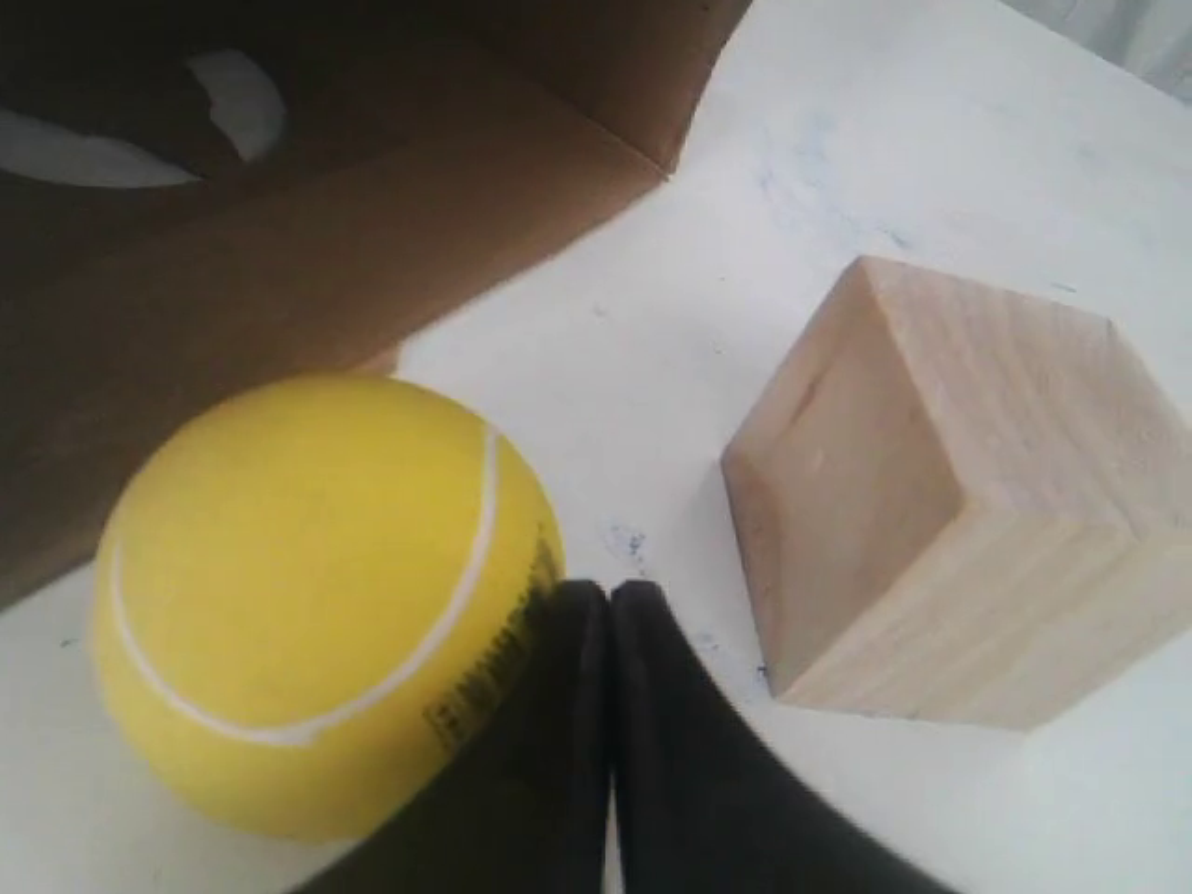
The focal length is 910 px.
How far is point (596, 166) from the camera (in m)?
0.283
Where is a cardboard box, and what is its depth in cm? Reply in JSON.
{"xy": [466, 135], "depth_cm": 27.0}
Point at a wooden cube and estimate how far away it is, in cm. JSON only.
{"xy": [958, 470], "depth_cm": 13.6}
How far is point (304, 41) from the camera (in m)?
0.279
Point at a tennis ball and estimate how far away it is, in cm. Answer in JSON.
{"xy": [325, 567], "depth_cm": 9.9}
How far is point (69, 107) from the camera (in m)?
0.223
